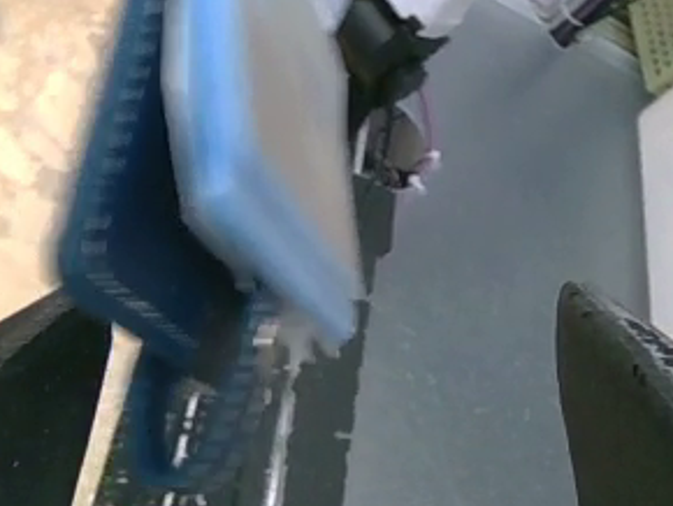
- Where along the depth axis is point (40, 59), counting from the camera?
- 63.3 centimetres
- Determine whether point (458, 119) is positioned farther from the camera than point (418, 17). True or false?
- true
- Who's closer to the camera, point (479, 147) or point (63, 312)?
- point (63, 312)
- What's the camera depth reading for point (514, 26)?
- 92.8 centimetres
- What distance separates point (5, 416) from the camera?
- 10.9 centimetres
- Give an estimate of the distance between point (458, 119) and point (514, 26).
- 18.0 centimetres
